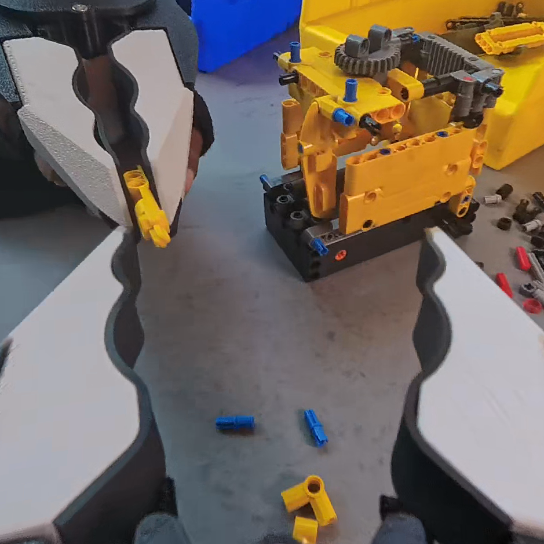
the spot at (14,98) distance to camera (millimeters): 172
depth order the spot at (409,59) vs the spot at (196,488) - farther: spot at (409,59)
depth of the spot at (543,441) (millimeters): 69
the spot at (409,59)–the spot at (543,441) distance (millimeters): 228
